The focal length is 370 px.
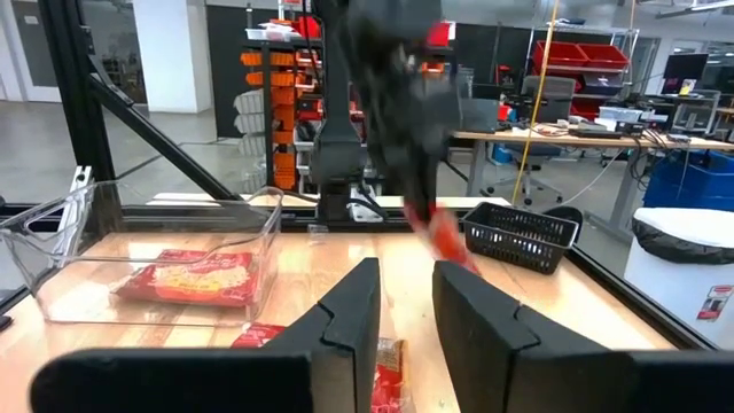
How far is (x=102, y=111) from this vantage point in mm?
533

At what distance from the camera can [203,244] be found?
1.849ft

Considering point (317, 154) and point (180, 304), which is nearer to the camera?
point (180, 304)

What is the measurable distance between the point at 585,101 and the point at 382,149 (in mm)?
4391

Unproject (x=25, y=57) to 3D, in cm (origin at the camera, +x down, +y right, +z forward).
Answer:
(-173.0, -394.1, 419.4)

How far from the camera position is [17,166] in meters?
3.083

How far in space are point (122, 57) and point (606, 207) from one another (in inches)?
221.16

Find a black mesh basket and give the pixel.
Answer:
[522,234]

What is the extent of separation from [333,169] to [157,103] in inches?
201.59

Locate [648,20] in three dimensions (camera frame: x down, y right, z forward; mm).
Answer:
(-2335, 3455, 4516)

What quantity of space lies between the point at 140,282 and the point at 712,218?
1905mm

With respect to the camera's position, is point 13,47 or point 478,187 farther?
point 13,47

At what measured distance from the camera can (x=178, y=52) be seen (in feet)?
14.837

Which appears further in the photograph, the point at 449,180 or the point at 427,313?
the point at 449,180

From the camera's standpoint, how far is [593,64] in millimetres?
4132

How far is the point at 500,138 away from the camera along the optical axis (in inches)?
83.66

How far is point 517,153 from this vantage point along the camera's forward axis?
3.656m

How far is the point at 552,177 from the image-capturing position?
3.951 m
